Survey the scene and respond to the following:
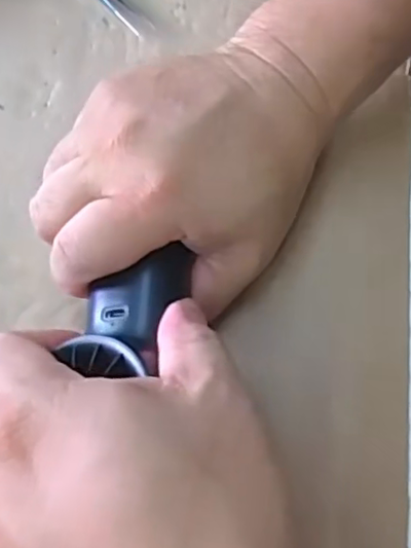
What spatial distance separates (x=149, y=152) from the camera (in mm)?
235

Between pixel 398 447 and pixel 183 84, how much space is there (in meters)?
0.18

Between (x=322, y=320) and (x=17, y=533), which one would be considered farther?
(x=322, y=320)

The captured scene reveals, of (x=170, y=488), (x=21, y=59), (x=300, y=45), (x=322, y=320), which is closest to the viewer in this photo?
(x=170, y=488)

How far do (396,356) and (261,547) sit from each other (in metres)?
0.14

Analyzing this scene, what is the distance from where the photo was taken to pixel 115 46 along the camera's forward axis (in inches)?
13.63

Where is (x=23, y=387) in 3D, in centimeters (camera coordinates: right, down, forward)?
(-5.3, 3.2, 19.6)

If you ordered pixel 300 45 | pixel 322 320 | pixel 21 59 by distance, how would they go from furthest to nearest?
pixel 21 59, pixel 322 320, pixel 300 45

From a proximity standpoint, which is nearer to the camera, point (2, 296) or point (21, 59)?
point (2, 296)

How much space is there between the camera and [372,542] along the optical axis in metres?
0.27

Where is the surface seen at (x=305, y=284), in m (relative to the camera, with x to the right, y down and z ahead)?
(0.047, 0.004, 0.304)

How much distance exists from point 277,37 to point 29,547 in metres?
0.20

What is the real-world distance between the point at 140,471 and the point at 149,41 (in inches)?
9.52

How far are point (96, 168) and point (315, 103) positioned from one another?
92 millimetres

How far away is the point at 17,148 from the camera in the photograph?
13.07 inches

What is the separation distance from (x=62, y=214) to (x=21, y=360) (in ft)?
0.22

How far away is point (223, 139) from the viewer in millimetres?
243

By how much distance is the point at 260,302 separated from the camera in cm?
30.2

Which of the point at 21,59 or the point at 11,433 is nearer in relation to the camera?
the point at 11,433

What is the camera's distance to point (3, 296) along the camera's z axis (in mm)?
310

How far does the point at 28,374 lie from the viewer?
0.20 metres

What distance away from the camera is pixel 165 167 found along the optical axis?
0.764 feet

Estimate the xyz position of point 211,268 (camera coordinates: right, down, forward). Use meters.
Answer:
(0.003, -0.003, 0.272)
